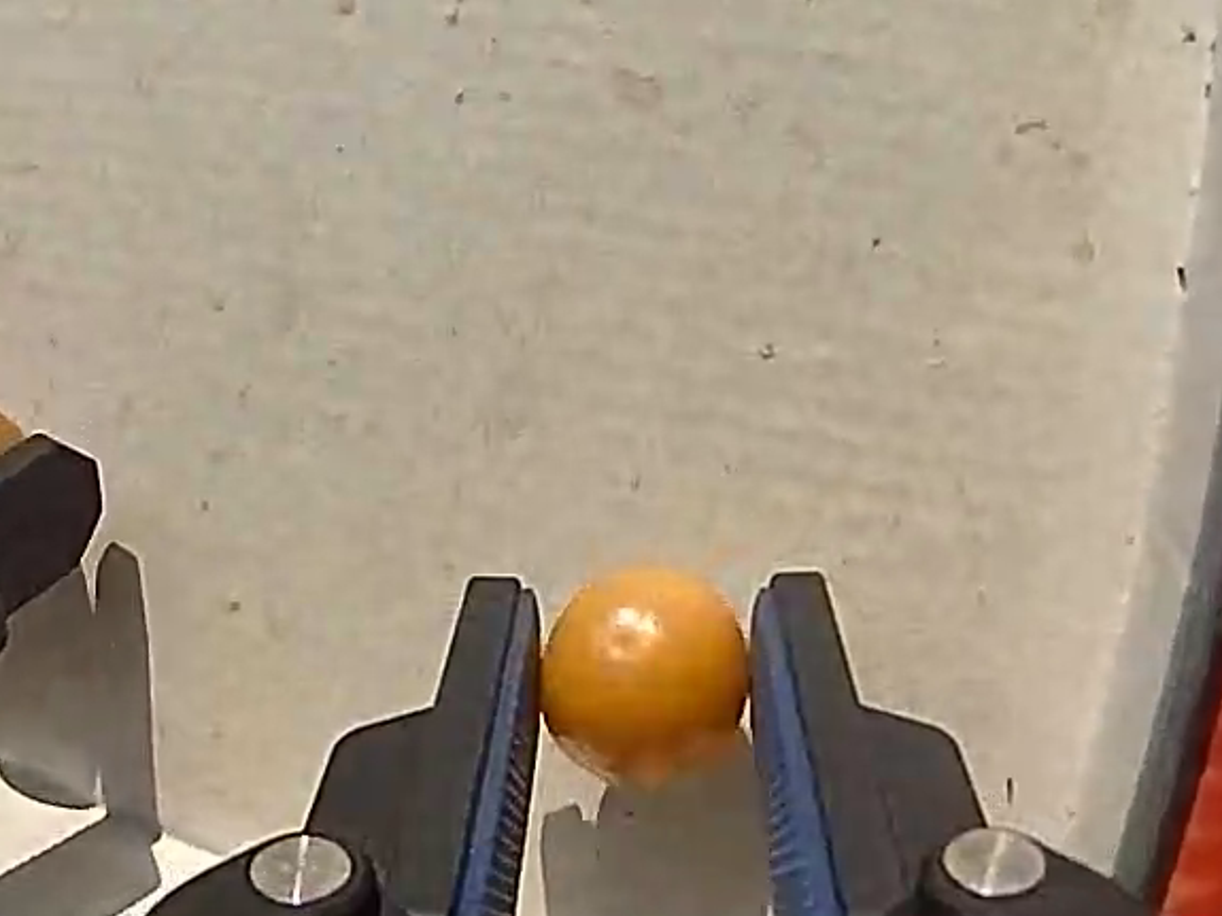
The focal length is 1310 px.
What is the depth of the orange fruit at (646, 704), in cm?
12.6
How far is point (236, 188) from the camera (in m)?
0.155
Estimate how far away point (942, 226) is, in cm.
13.2
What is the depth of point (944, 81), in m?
0.131
